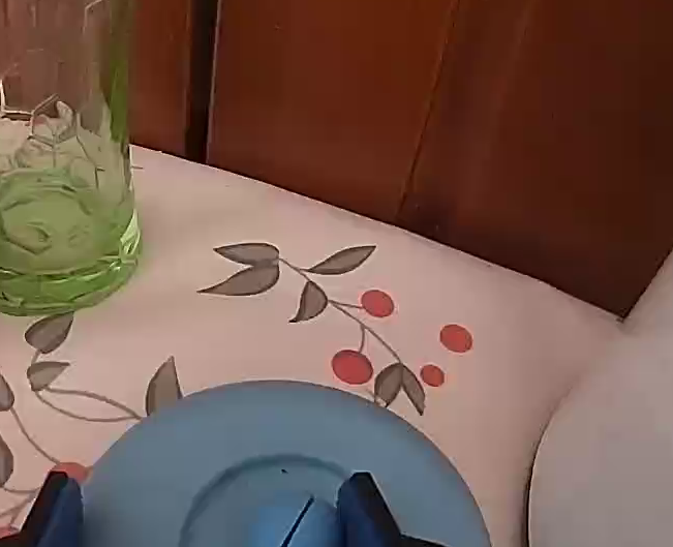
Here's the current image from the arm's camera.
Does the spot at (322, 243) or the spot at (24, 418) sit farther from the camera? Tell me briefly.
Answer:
Looks like the spot at (322, 243).
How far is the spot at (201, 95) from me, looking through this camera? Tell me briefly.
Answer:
8.6 in or so.
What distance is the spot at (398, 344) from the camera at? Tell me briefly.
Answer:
It's about 7.2 in away.
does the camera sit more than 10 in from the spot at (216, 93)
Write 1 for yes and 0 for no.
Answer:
0
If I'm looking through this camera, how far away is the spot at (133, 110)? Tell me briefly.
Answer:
The depth is 8.9 in.
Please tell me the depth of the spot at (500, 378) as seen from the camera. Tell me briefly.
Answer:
It's roughly 7.1 in from the lens.
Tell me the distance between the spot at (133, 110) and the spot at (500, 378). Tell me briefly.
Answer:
Straight line: 6.3 in.
